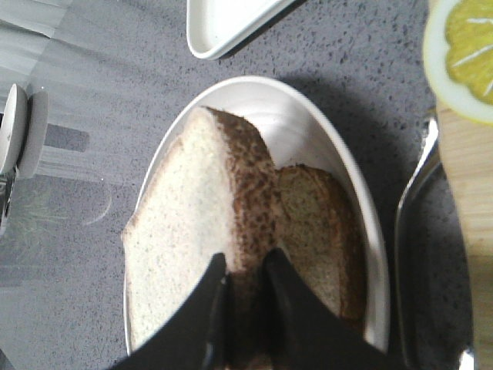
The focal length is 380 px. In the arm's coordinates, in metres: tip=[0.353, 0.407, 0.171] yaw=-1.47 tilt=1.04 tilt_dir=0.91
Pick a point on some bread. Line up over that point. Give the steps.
Bread: pixel (322, 240)
Going straight down, the gripper lands at: (322, 279)
Offset right in the image: about 0.001 m
Offset up in the image: about 0.014 m
Image right, in the arm's axes = (cos(yaw), sin(yaw)) = (cos(-1.47), sin(-1.47)) = (0.101, -0.995)
Image up, in the arm's axes = (-sin(yaw), cos(yaw)) = (0.995, 0.101)
Move = offset right * image right + offset up * image up = 0.001 * (0.101, -0.995) + 0.014 * (0.995, 0.101) = (0.014, 0.000) m
New position = tip + move = (0.353, 0.407) + (0.014, 0.000) = (0.367, 0.407) m
Distance to move = sqrt(0.014^2 + 0.000^2) = 0.014 m
Already lined up (within 0.02 m)? 0.014 < 0.02, so yes
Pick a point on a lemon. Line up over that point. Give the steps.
Lemon: pixel (457, 45)
Going straight down, the gripper lands at: (322, 279)
Offset right in the image: about 0.055 m
Offset up in the image: about 0.067 m
Image right, in the arm's axes = (cos(yaw), sin(yaw)) = (cos(-1.47), sin(-1.47)) = (0.101, -0.995)
Image up, in the arm's axes = (-sin(yaw), cos(yaw)) = (0.995, 0.101)
Move = offset right * image right + offset up * image up = 0.055 * (0.101, -0.995) + 0.067 * (0.995, 0.101) = (0.072, -0.048) m
New position = tip + move = (0.353, 0.407) + (0.072, -0.048) = (0.425, 0.359) m
Distance to move = sqrt(0.072^2 + (-0.048)^2) = 0.087 m
Already lined up (within 0.02 m)? 0.087 >= 0.02, so no
